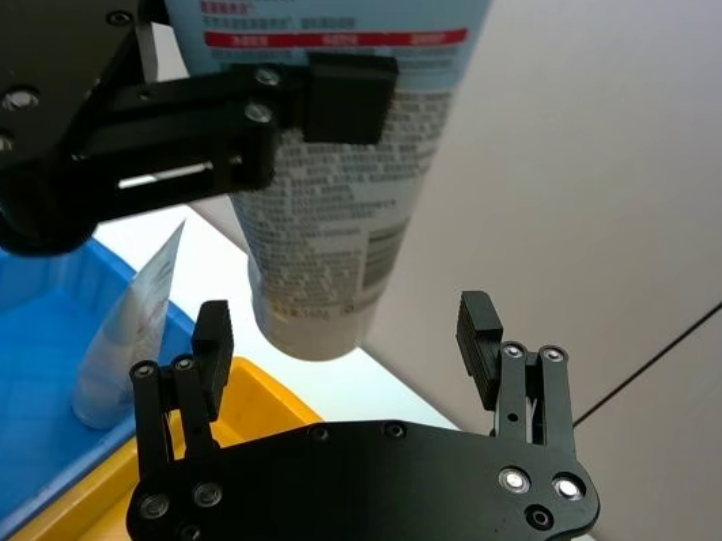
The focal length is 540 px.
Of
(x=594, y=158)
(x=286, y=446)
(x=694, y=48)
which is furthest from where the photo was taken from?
(x=594, y=158)

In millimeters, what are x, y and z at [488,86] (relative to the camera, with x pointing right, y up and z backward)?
(104, 151, -437)

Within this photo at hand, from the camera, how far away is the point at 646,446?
51.4 cm

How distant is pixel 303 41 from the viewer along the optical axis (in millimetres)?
105

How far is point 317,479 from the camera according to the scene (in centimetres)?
9.6

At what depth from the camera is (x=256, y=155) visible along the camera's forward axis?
99 mm

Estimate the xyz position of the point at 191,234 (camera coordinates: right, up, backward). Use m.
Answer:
(-0.187, 0.040, -0.579)

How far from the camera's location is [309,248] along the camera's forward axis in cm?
14.7

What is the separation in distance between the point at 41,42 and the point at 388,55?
65mm

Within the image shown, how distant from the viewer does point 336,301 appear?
6.26 inches

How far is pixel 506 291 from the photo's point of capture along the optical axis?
502 millimetres

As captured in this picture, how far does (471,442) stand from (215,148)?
73 mm

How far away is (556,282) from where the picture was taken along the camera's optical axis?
47.8 centimetres

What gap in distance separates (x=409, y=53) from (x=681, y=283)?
40.8 cm

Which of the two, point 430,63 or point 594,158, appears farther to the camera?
point 594,158

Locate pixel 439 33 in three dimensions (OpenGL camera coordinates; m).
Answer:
(0.016, 0.048, -0.108)

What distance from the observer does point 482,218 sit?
484 mm

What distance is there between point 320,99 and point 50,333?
405 mm

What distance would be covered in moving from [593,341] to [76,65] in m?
0.486

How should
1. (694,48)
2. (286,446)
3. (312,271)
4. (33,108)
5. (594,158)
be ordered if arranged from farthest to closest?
(594,158) → (694,48) → (312,271) → (286,446) → (33,108)

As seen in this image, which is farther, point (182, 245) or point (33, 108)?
point (182, 245)

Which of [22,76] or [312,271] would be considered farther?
[312,271]

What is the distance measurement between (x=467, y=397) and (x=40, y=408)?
397mm
